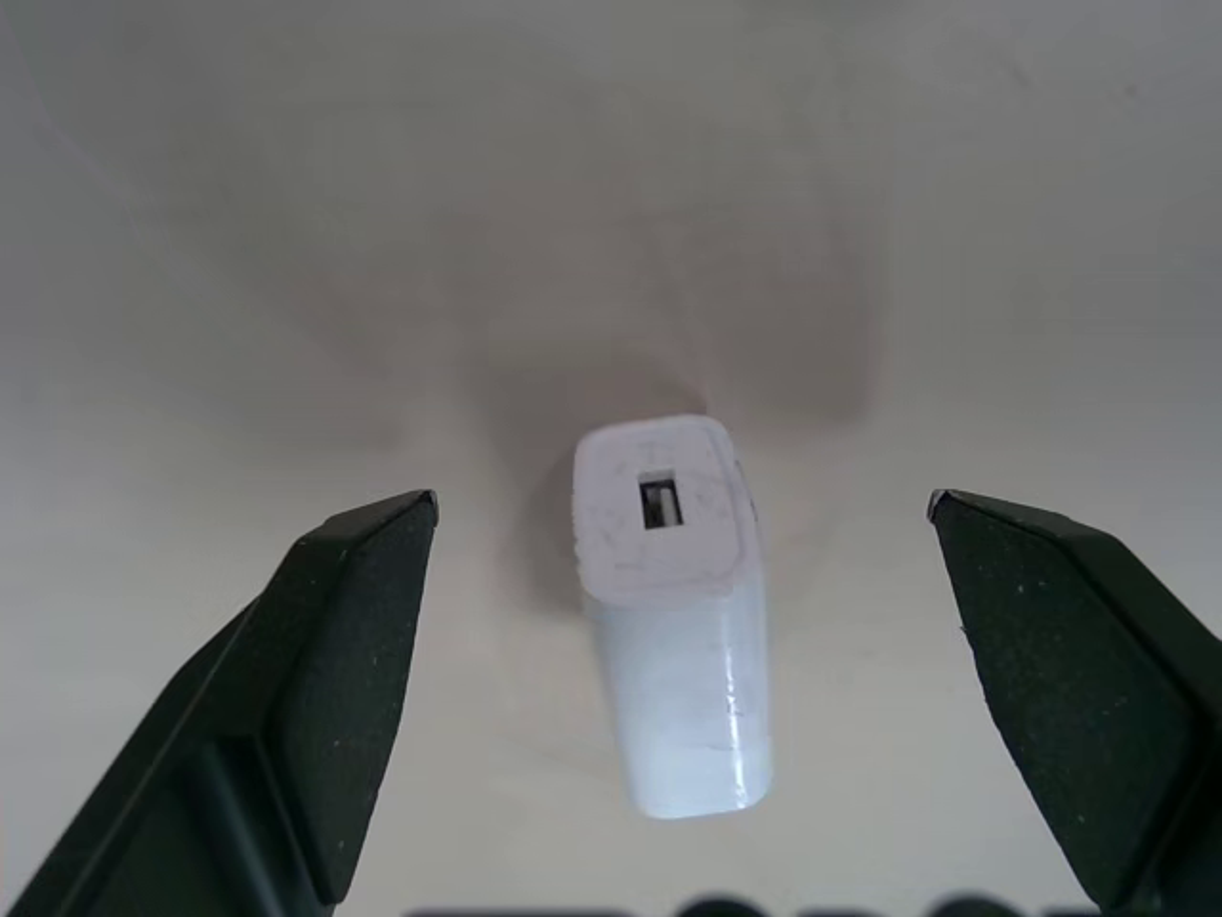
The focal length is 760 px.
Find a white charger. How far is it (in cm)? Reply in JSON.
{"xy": [673, 612], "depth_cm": 8.5}
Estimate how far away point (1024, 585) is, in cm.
8.0
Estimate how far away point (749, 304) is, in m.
0.10
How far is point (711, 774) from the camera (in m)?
0.10
